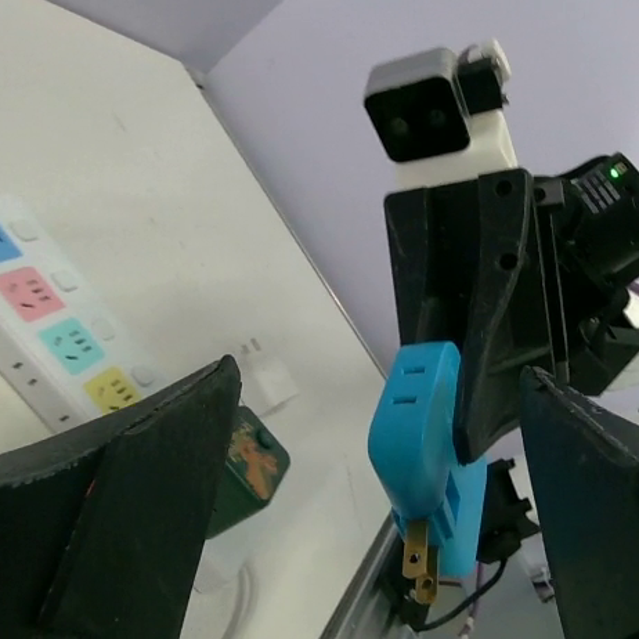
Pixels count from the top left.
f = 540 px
Query: Suppose you list the objects from nearest to farthest relative to the camera. Is the blue plastic plug block at x=426, y=483 listed later than the power strip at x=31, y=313?
Result: No
Query: For a viewer looking at a mirror reflection of this photo, which item sits on the right-hand side, the power strip or the blue plastic plug block at x=426, y=483?
Result: The power strip
Query: With the photo rotated by one half turn, is the blue plastic plug block at x=426, y=483 to the right or left of the power strip?
Result: Left
Query: If a scanner read this picture from top to bottom, which of the power strip or the blue plastic plug block at x=426, y=483 would get scanned first?
Result: The power strip
